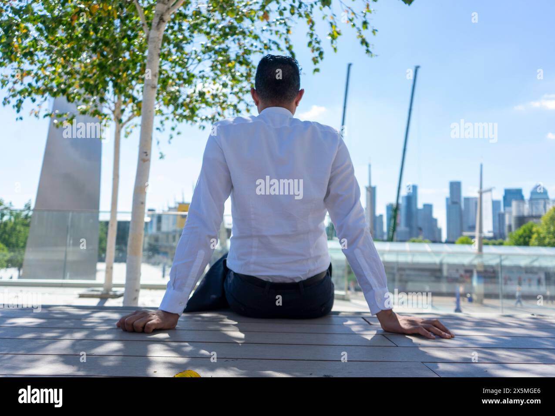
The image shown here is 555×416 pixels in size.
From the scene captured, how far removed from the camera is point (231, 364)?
1.27 meters

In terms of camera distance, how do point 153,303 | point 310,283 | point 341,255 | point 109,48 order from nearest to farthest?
point 310,283 < point 109,48 < point 153,303 < point 341,255

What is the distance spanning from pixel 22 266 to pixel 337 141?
35.2ft

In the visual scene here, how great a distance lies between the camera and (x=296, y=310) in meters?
2.12

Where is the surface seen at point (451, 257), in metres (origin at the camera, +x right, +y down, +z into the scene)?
(5.48, 1.57, 13.35)

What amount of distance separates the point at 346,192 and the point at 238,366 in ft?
3.52

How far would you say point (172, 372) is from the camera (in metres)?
1.17

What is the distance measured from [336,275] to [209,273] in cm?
1308

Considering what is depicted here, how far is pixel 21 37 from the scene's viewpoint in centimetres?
536

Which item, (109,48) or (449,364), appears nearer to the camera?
(449,364)

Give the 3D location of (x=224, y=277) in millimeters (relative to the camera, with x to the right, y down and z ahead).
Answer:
(-283, 373, 2279)

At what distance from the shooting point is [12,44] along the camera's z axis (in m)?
5.31

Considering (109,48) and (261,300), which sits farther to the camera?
(109,48)

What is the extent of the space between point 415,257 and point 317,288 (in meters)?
12.5

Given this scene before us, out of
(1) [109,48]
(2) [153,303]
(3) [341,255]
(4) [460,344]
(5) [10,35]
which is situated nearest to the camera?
(4) [460,344]

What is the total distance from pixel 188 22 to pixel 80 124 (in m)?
3.45

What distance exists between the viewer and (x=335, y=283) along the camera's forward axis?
1430cm

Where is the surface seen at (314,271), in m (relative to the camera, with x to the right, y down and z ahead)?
(0.18, 0.31, 2.08)

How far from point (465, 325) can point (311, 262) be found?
0.89m

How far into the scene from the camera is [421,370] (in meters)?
1.27

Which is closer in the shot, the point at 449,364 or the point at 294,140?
the point at 449,364

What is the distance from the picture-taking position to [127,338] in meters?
1.65

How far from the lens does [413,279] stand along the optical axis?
568 inches
